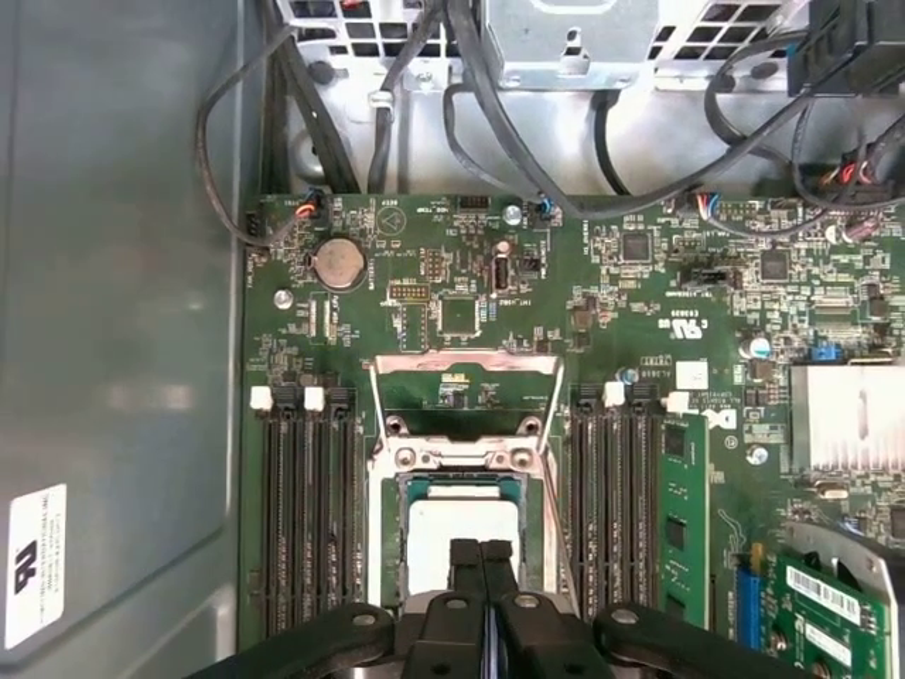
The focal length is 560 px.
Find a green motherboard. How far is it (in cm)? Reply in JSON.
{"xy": [655, 333], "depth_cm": 23.2}
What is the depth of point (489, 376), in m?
0.230
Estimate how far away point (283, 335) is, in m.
0.231
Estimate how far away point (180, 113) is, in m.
0.182
